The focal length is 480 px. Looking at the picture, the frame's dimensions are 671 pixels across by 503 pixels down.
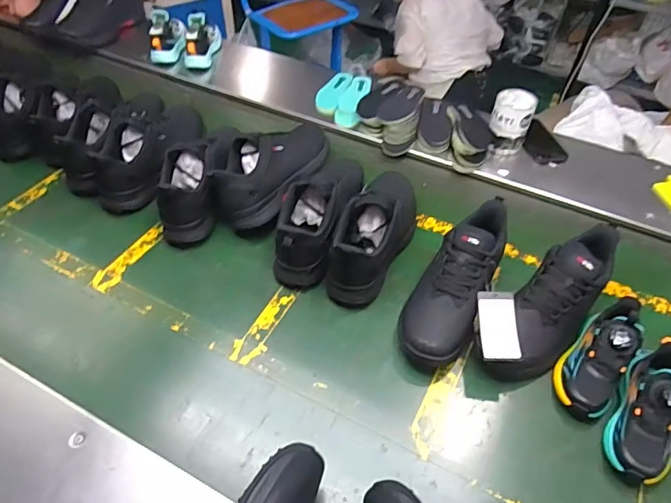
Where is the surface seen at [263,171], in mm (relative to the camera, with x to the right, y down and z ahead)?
(-135, -148, 897)

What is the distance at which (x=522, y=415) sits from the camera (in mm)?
709

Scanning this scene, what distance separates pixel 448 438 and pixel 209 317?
0.427m

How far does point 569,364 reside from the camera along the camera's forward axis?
2.409 feet

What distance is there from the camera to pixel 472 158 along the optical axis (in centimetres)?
108.3

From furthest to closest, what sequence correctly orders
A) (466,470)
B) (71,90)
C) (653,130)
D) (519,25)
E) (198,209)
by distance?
(519,25)
(653,130)
(71,90)
(198,209)
(466,470)

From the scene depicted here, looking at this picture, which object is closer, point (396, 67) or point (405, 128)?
point (405, 128)

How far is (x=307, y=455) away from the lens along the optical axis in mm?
571

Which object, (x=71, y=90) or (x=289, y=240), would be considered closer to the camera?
(x=289, y=240)

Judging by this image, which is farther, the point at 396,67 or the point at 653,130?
the point at 396,67

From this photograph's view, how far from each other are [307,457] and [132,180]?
0.641m

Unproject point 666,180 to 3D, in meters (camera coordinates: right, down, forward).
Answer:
(0.730, -0.157, 1.065)

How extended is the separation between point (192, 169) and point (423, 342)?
535 mm

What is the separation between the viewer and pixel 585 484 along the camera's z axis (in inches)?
25.42

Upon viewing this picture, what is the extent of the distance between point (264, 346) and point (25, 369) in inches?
14.43

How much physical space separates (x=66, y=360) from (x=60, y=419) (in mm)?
128

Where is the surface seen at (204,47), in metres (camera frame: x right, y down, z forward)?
(-0.360, -0.561, 1.326)

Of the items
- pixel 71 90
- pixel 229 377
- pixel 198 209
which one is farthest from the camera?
pixel 71 90

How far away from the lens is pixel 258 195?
2.920ft

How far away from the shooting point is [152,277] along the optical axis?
87.1 cm

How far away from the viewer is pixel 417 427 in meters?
0.699

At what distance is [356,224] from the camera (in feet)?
2.778

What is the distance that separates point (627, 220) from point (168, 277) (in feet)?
3.013
